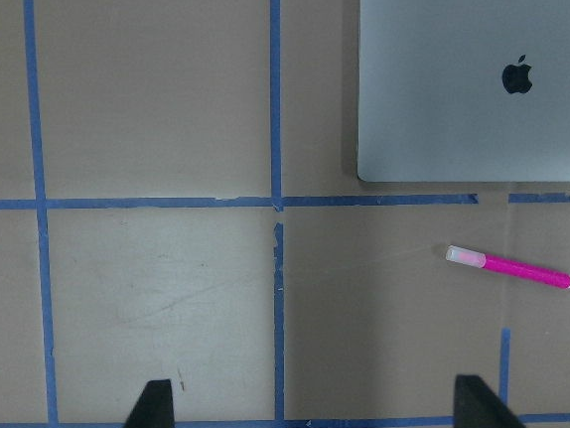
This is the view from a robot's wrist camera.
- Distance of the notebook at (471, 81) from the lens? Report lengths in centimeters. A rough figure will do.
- 46 centimeters
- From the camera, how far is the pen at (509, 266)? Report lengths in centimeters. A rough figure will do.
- 47 centimeters
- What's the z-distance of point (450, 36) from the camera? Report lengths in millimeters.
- 452 millimeters
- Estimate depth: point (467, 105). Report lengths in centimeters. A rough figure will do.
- 46 centimeters
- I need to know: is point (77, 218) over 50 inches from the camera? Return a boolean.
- false
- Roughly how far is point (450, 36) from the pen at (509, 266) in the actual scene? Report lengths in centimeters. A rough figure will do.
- 24 centimeters
